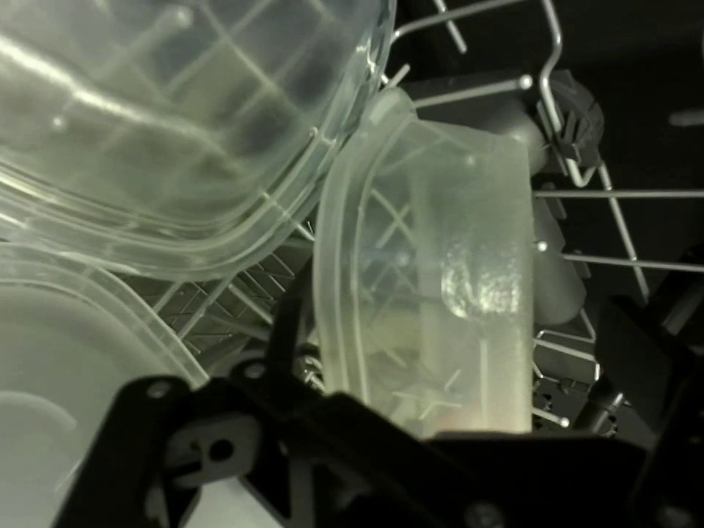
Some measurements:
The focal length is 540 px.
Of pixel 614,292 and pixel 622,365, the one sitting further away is pixel 614,292.
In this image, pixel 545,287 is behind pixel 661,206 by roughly 66 millimeters.
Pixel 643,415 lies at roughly 136 millimeters from the camera.
